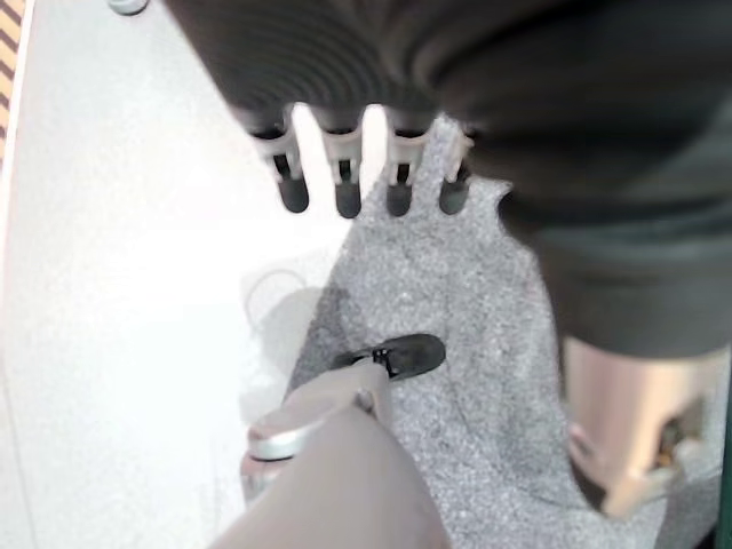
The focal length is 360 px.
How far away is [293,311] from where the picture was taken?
0.625m

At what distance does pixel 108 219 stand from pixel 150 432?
1.256ft

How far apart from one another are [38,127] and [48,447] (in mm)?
577

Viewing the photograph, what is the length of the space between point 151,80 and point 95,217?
276 mm

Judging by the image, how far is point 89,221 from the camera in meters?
0.638

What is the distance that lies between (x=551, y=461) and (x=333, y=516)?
1.958 ft

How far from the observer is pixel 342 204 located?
17.7 centimetres

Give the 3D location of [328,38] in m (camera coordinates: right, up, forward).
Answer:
(-0.008, 0.042, 0.058)

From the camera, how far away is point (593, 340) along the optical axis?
0.199 feet

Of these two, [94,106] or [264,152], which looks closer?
[264,152]

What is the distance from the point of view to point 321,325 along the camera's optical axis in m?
0.623

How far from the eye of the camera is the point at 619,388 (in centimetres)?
6.5

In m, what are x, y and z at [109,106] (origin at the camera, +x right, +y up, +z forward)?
(-0.493, 0.350, 0.660)

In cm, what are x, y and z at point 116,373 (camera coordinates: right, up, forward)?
(-44.2, -13.3, 61.1)

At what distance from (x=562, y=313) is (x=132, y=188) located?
30.51 inches

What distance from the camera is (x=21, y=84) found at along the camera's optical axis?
66.4 cm

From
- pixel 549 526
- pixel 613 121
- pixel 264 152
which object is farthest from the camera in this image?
pixel 549 526

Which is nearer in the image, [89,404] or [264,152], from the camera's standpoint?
[264,152]

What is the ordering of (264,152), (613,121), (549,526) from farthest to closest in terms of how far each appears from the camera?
(549,526) > (264,152) > (613,121)

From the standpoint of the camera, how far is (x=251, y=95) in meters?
0.080

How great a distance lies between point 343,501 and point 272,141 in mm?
137

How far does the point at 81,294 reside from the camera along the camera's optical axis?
624mm

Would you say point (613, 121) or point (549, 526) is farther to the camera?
point (549, 526)
